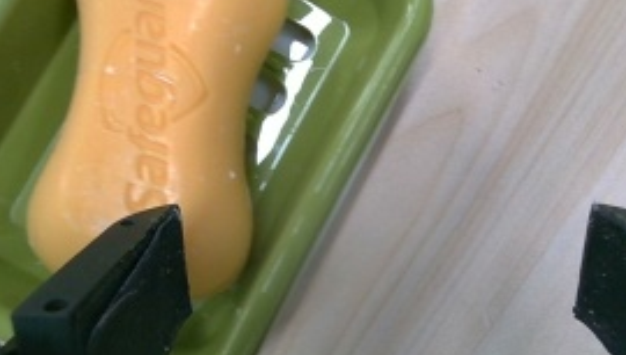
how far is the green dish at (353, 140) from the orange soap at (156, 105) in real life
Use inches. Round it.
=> 2 inches
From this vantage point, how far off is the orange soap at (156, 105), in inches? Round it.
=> 4 inches
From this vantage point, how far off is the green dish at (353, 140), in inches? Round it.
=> 5 inches
